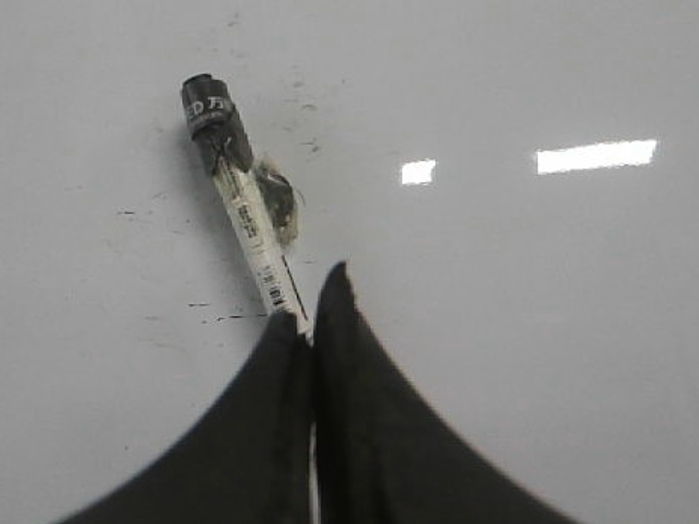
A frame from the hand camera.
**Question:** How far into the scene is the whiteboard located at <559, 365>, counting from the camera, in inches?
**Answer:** about 12.7 inches

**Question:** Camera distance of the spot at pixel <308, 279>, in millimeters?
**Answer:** about 321 millimeters

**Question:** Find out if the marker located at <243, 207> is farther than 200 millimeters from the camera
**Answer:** yes

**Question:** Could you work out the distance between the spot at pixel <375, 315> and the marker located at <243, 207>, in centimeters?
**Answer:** about 7.6 centimeters

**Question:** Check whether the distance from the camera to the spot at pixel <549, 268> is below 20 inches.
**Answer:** yes

